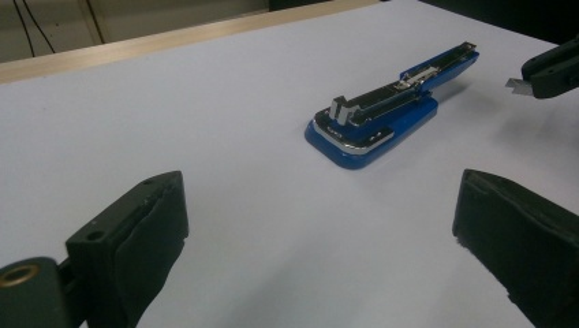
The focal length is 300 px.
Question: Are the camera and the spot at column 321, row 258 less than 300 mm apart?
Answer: Yes

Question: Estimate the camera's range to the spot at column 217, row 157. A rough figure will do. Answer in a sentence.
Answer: In this image, the depth of the spot at column 217, row 157 is roughly 215 mm.

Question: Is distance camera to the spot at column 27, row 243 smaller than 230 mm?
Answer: Yes

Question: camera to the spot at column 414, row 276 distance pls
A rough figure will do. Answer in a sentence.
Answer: The camera's distance to the spot at column 414, row 276 comes out to 161 mm.

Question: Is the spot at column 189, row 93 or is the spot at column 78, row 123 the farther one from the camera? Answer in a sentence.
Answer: Of the pair the spot at column 189, row 93 and the spot at column 78, row 123, the one farther out is the spot at column 189, row 93.

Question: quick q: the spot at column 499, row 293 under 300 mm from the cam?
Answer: Yes

